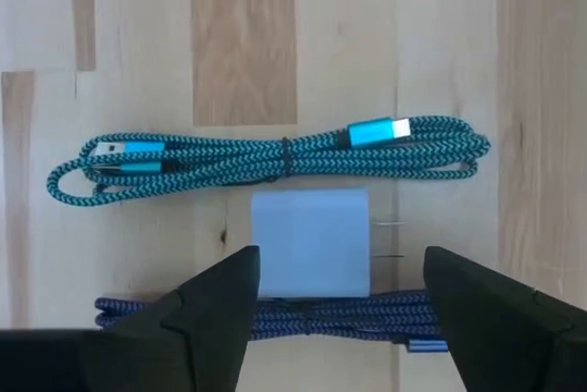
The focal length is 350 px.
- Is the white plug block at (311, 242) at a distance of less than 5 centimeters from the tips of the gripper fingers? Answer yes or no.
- yes
